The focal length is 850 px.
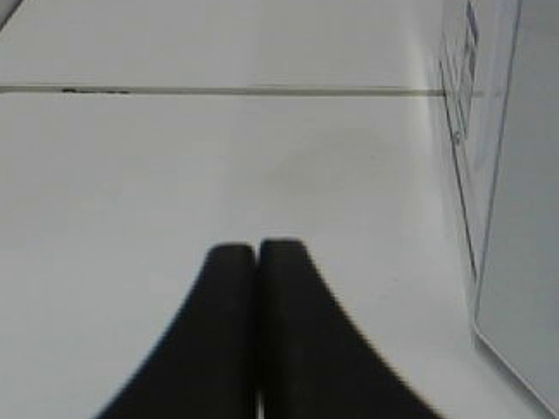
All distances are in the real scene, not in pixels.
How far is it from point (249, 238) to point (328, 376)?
407 mm

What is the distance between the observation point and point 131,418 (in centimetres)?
7.9

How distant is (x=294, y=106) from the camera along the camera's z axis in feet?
1.973

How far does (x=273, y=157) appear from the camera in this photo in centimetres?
55.3

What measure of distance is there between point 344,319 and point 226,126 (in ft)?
1.629

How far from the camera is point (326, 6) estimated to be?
28.66 inches

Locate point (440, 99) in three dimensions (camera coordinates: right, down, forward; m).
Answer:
(0.114, -0.078, 0.599)

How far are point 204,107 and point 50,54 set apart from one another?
15.9cm

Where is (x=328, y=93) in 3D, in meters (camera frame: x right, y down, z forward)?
(0.036, -0.084, 0.614)

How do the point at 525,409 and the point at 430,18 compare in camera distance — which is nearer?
the point at 525,409

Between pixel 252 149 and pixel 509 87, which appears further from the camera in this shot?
pixel 252 149

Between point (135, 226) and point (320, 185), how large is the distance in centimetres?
11.6

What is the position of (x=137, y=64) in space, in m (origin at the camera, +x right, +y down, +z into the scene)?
(-0.112, -0.114, 0.660)

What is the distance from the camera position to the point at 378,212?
505 mm

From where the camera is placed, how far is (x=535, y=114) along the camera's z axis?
323mm

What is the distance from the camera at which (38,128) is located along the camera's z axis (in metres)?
0.594

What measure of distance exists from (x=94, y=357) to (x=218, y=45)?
0.327 meters

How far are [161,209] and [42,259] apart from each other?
0.249 feet

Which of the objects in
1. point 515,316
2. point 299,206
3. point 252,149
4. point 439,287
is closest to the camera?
point 515,316

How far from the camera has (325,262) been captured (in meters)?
0.472

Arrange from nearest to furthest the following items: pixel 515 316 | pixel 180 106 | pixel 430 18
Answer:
1. pixel 515 316
2. pixel 180 106
3. pixel 430 18

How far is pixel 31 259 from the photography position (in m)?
0.485

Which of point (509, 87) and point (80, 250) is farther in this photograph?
point (80, 250)
